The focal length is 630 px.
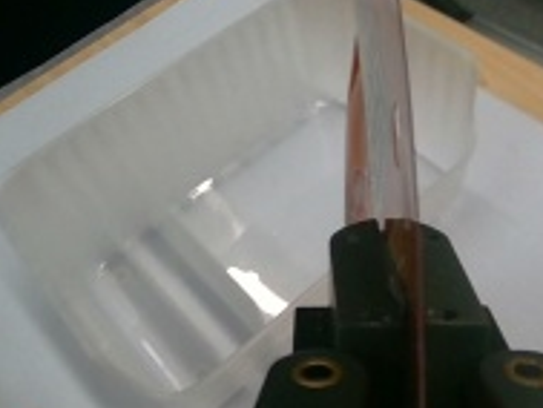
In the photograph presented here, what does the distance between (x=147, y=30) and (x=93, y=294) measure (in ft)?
0.817

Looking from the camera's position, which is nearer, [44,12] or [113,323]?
[113,323]

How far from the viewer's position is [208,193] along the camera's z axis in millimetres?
414

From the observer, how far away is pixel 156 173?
0.387 metres

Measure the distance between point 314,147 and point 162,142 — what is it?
103mm

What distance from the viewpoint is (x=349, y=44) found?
0.404 metres

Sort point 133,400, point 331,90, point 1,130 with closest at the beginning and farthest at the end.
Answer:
point 133,400 < point 331,90 < point 1,130

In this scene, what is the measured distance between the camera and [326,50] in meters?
0.413

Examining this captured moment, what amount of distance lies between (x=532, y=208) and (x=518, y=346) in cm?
9.1

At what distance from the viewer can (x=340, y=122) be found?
0.431m

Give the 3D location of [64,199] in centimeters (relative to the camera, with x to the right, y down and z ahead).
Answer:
(-11.2, -0.2, 35.4)

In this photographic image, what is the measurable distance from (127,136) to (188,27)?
0.202 m

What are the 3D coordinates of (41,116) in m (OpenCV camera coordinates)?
(-0.172, -0.066, 0.493)

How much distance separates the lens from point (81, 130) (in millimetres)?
342

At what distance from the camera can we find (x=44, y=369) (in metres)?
0.363

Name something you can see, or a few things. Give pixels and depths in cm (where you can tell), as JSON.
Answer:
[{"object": "bag", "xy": [380, 76]}, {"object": "tub", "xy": [225, 237], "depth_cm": 39.2}]

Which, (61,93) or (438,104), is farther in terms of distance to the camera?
(61,93)

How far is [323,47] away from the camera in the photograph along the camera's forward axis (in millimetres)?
412
